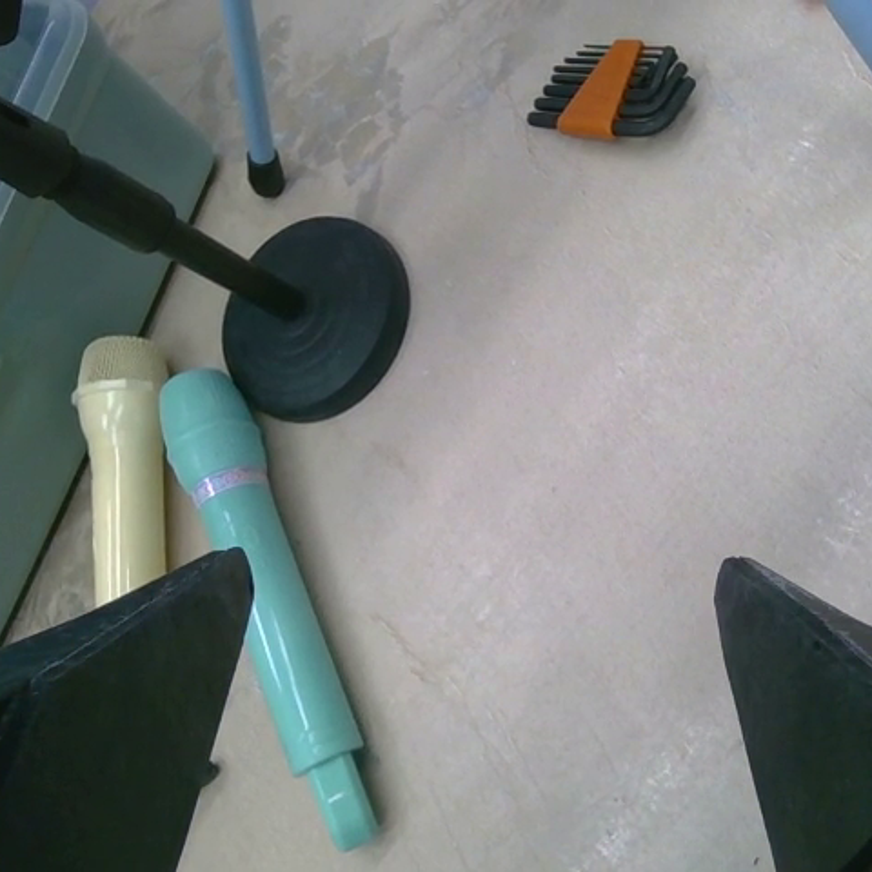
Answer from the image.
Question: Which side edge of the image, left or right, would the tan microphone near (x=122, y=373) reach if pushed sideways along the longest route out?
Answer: right

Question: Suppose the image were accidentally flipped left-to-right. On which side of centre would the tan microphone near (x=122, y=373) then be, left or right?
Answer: right

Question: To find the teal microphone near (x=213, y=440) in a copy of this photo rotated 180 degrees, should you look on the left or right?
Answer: right

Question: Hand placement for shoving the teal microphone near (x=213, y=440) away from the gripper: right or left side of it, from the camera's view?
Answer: right

